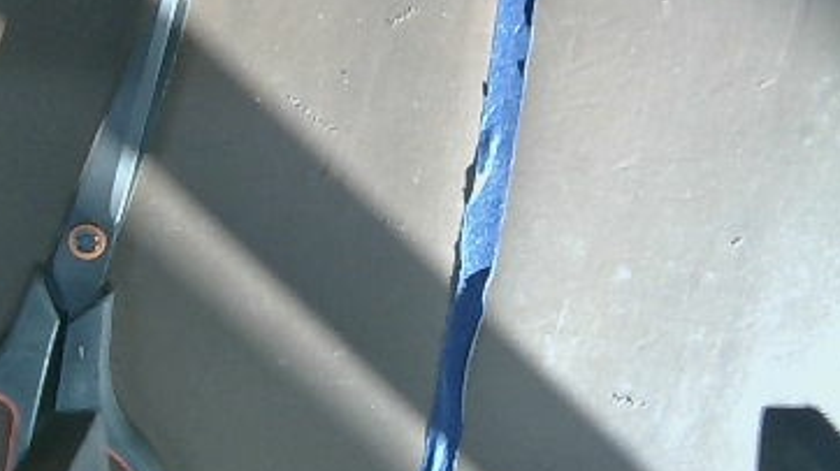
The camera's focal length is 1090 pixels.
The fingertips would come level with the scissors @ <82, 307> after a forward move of 6in.
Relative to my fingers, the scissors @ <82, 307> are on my left.
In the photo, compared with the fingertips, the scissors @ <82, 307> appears higher.
